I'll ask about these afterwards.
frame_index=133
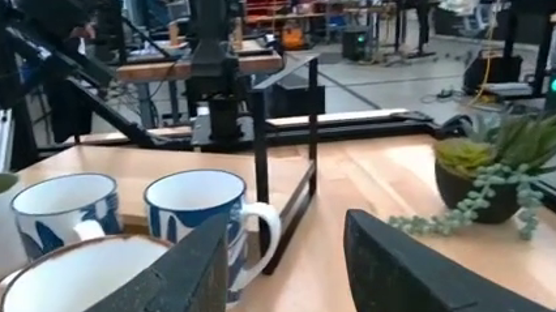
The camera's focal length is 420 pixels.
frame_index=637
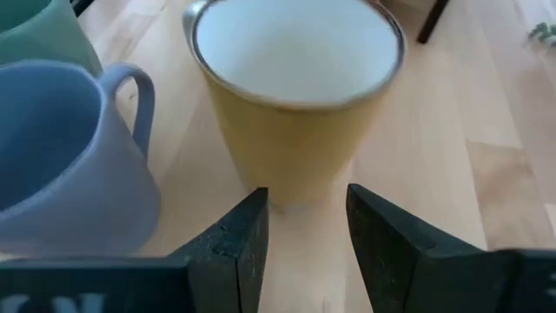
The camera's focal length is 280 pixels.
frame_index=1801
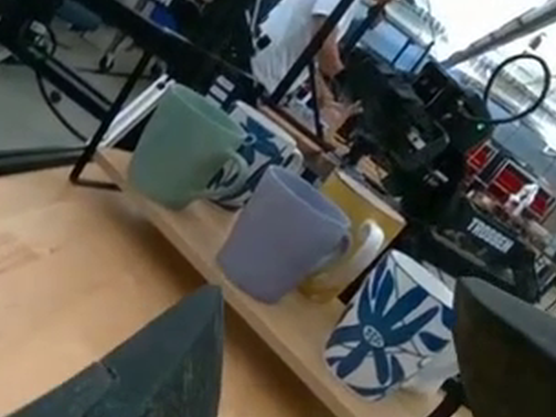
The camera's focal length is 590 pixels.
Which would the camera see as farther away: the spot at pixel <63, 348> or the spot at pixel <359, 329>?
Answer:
The more distant is the spot at pixel <359, 329>.
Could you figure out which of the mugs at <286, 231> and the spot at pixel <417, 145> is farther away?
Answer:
I'd go with the spot at pixel <417, 145>.
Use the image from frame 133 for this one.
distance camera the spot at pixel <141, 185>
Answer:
Maybe 510 millimetres.
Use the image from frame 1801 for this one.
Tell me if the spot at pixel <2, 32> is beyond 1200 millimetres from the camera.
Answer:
No
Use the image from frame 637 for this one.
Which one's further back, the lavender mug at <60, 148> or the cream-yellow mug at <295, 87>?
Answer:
The lavender mug is deeper.
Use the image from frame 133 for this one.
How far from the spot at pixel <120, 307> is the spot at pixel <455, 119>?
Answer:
Close to 756 millimetres.
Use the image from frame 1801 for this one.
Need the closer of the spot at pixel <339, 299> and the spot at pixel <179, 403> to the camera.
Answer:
The spot at pixel <179, 403>.
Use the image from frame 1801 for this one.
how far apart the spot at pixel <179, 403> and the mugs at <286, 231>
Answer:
They're about 419 millimetres apart.
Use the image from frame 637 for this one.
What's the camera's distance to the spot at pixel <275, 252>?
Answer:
It's about 183 millimetres away.
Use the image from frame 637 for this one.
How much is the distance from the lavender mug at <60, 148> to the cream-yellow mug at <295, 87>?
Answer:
roughly 154 millimetres
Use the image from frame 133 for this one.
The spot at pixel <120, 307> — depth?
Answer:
The camera is 60 millimetres from the spot at pixel <120, 307>.
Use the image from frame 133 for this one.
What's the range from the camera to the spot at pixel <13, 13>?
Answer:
I'd say 401 millimetres.
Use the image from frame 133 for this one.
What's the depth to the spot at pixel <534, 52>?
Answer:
It's roughly 4158 millimetres from the lens.
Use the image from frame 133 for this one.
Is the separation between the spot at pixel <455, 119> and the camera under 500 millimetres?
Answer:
No
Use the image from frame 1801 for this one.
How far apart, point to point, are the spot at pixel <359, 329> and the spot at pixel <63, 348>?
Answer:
~224 millimetres
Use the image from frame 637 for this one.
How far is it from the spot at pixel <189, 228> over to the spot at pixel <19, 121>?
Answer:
~111 millimetres
